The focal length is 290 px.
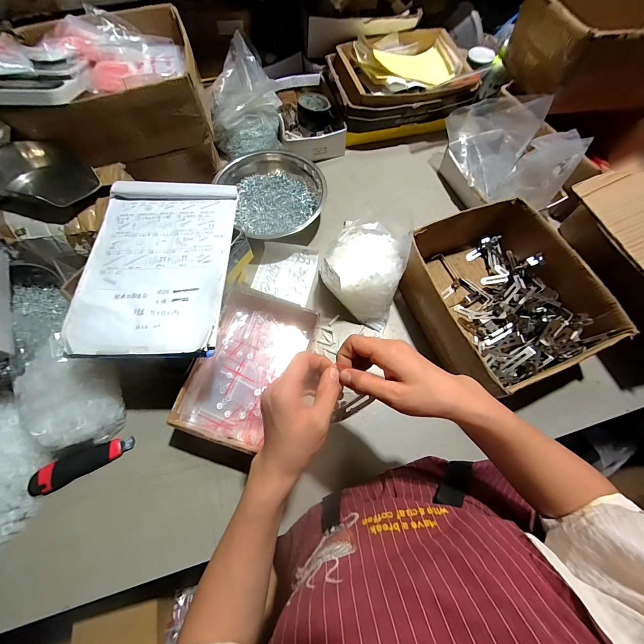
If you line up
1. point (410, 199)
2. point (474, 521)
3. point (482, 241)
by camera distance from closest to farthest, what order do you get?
point (474, 521), point (482, 241), point (410, 199)

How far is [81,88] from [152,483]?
69.2 cm

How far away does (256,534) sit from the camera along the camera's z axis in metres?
0.287

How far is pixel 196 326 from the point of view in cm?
40.9

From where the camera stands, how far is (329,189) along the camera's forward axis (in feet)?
2.362

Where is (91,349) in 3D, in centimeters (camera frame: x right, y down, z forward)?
(-32.2, 3.8, 40.3)

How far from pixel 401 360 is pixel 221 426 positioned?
0.340 meters

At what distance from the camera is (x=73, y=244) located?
51.0 centimetres

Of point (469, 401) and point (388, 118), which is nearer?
point (469, 401)

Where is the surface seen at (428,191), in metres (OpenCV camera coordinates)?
(0.267, -0.328, 0.724)

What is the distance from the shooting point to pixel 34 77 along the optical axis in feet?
1.569

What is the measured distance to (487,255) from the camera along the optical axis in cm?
62.9

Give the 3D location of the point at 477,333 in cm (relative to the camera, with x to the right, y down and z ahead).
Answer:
(30.2, 2.3, 56.3)

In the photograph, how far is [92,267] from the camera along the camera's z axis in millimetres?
451

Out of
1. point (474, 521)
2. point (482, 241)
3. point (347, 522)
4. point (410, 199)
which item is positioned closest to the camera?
point (474, 521)

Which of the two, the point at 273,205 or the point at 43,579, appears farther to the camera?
the point at 273,205

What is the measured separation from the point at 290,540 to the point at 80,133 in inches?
30.74

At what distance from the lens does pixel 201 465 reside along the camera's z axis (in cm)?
49.1

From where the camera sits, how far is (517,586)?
199mm

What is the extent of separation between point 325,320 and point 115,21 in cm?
73.3

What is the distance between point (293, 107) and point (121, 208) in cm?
59.0

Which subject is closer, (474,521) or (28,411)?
(474,521)

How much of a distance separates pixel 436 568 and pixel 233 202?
0.540 metres
